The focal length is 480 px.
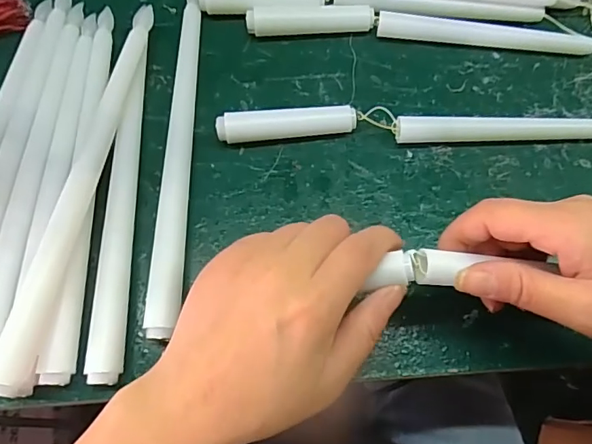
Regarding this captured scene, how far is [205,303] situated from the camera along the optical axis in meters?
0.21

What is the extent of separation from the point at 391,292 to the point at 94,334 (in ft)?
0.54

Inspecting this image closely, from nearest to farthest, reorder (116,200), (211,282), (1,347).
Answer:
(211,282), (1,347), (116,200)

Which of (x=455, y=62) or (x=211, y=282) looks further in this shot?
(x=455, y=62)

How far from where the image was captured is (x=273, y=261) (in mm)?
213

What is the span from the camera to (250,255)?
8.49 inches

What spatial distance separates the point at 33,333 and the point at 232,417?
0.417ft

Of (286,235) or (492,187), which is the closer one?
(286,235)

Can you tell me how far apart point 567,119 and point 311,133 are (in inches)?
6.59

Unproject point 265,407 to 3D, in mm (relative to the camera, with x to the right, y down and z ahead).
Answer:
(-12, 77, 202)

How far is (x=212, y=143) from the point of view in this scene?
1.044ft

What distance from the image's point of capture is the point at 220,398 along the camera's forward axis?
0.660ft

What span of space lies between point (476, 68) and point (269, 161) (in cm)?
15.8

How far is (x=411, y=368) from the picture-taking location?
271 millimetres

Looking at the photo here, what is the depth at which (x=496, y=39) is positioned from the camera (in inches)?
13.09

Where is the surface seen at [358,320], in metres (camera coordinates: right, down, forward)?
(0.028, 0.044, 0.216)

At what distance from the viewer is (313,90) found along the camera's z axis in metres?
0.33

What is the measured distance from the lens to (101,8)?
1.142ft

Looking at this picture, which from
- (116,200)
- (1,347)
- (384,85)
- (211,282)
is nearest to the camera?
(211,282)

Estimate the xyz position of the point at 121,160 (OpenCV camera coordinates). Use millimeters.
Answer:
(-109, -39, 307)

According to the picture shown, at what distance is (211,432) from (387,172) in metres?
0.19

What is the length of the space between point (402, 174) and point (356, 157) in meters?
0.03

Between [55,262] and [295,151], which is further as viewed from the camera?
[295,151]
